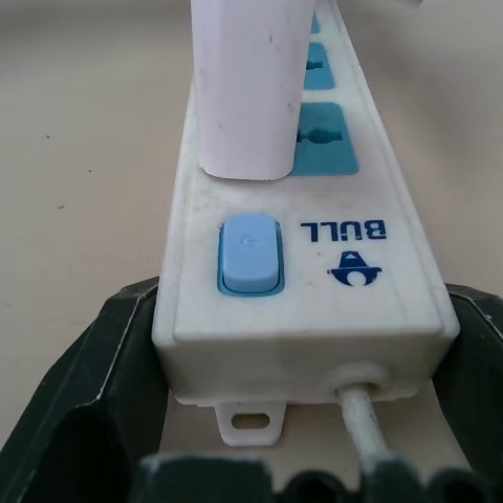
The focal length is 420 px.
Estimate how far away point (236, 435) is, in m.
0.092
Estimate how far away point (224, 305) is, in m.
0.075
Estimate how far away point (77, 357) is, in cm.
6.4
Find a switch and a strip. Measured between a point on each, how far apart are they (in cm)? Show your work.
Switch: at (249, 256), depth ≈ 7.8 cm
Strip: at (350, 262), depth ≈ 8.1 cm
Gap across the image ≈ 2.0 cm
Depth gap = 8.1 - 7.8 = 0.3 cm
Distance = sqrt(gap across the image^2 + depth gap^2) = sqrt(2.0^2 + 0.3^2) = 2.0 cm
